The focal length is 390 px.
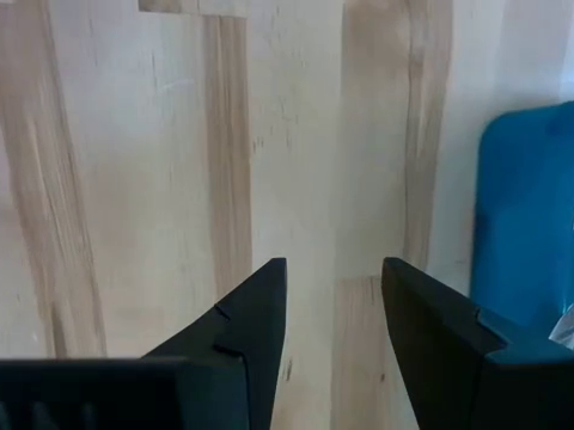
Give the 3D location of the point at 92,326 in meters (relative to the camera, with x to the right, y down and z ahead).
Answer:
(-0.092, 0.053, 0.190)

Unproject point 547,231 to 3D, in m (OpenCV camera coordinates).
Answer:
(0.113, 0.007, 0.163)

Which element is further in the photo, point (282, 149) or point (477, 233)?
point (477, 233)

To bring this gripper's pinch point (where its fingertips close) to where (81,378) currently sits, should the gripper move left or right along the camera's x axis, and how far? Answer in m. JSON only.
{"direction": "left", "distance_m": 0.034}

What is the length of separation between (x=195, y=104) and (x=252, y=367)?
13.8 centimetres

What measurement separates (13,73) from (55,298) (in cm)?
9.7

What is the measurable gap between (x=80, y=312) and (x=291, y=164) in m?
0.12

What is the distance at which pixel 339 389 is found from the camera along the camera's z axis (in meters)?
0.23

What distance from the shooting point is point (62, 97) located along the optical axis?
0.16 m

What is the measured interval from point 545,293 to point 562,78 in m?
0.13

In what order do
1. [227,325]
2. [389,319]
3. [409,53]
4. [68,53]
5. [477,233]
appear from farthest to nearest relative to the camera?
[477,233], [409,53], [68,53], [389,319], [227,325]

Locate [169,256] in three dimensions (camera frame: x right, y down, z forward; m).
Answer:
(-0.056, 0.020, 0.189)

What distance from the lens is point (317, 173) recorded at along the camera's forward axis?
19.4cm

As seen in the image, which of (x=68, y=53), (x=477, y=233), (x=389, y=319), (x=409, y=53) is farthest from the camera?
(x=477, y=233)

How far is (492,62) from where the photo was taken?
198 mm

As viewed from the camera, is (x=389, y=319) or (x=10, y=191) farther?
(x=10, y=191)

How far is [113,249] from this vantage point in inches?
7.18

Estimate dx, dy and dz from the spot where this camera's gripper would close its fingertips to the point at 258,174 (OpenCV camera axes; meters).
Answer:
(-0.029, -0.037, 0.079)

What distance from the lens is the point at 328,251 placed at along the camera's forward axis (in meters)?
0.21

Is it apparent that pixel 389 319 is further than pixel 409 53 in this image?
No

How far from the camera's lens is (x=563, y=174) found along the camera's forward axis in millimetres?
151

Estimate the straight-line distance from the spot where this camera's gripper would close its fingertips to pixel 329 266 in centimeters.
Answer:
10.1

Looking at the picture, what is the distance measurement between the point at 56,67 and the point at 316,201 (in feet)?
0.41

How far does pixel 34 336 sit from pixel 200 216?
0.09 meters

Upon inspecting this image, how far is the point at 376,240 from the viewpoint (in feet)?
0.69

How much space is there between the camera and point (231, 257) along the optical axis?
0.20 meters

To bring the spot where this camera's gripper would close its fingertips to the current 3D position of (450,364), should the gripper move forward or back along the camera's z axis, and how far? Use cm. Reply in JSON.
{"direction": "back", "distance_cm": 4.0}
